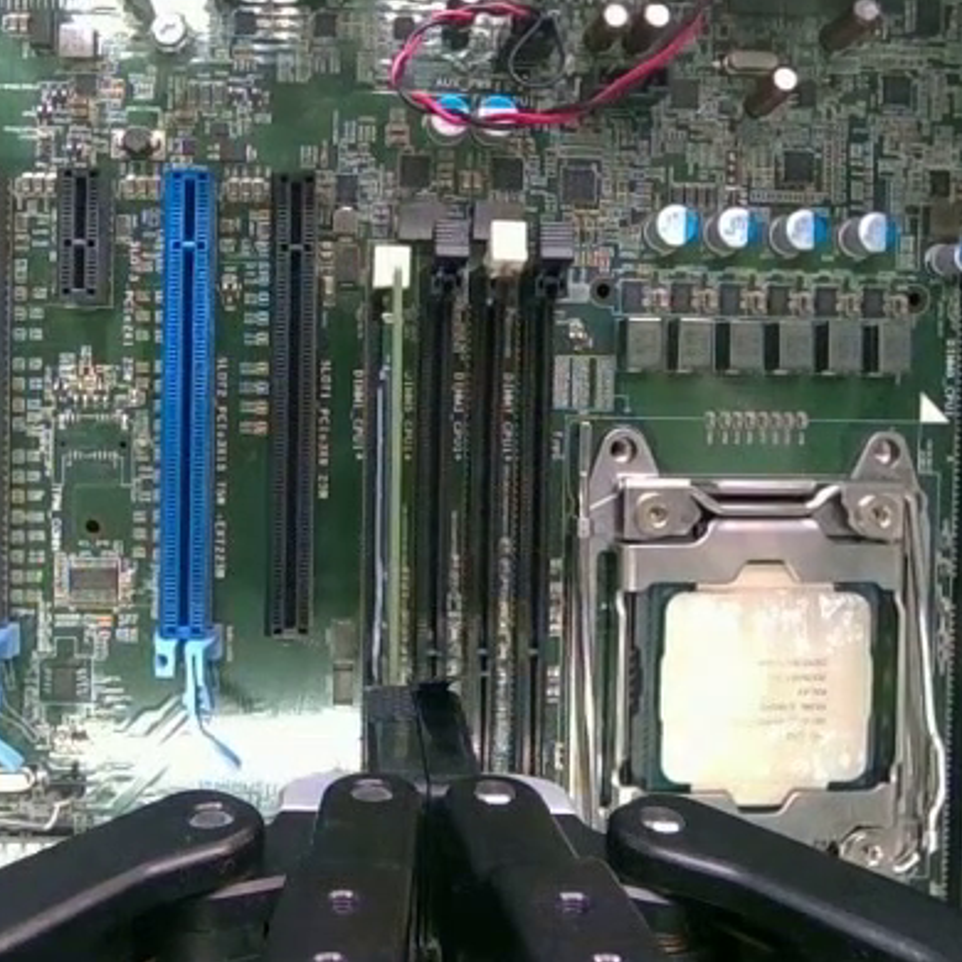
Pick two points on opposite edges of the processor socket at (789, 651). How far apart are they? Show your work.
Real size ≈ 7.7 cm
Opposite edges: (568, 647), (933, 654)
Size in the image = √((933 - 568)² + (654 - 647)²) = 365 px
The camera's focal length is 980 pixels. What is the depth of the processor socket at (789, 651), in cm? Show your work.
Distance from the camera = focal length × real size / size in the image = 980 × 7.7 / 365 = 20.7 cm
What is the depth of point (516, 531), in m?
0.197
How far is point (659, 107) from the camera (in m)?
0.199
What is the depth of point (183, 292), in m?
0.187
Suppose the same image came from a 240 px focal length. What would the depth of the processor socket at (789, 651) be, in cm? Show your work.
Distance from the camera = focal length × real size / size in the image = 240 × 7.7 / 365 = 5.1 cm
